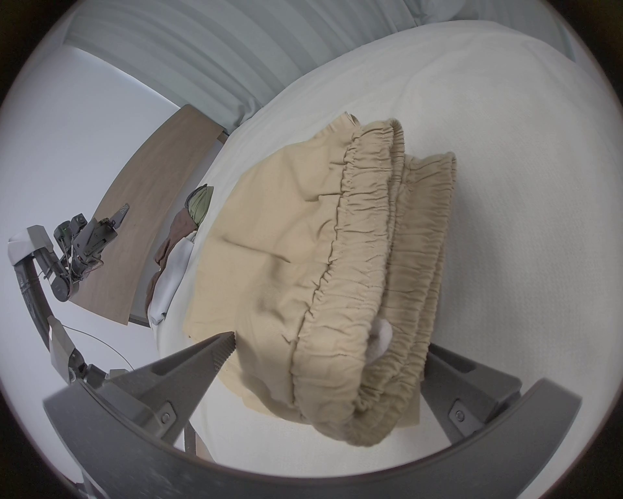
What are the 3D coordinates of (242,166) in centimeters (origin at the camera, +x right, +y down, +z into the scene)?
(-17.9, -21.9, 39.6)

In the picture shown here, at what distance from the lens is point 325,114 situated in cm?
22.8

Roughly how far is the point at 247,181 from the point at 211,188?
0.44m

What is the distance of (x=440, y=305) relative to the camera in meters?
0.07

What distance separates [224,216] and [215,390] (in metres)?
0.21

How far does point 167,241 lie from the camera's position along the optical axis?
455 mm

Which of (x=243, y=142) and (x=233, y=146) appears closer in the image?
(x=243, y=142)

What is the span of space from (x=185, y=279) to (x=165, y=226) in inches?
28.48

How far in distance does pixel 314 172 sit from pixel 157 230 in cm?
106.9

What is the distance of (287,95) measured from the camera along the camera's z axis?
588 millimetres

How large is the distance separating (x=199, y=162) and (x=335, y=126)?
123.1 centimetres

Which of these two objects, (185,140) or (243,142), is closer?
(243,142)

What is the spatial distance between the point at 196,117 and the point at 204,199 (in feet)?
3.56

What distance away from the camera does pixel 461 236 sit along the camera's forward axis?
0.235ft

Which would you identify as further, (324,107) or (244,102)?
(244,102)

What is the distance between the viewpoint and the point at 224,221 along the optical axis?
19.7cm

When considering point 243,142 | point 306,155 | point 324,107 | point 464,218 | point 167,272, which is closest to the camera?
point 464,218

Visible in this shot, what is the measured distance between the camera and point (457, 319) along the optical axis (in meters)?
0.06

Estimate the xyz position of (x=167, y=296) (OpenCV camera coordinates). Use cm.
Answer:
(-38.7, 12.4, 36.1)

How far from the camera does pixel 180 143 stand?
848 millimetres

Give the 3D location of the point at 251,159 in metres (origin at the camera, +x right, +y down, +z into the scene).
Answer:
(-0.142, -0.218, 0.365)

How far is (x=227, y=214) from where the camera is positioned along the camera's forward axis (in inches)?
7.88

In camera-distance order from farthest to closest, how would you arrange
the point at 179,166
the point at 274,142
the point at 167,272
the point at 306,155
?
the point at 179,166 > the point at 167,272 > the point at 274,142 > the point at 306,155
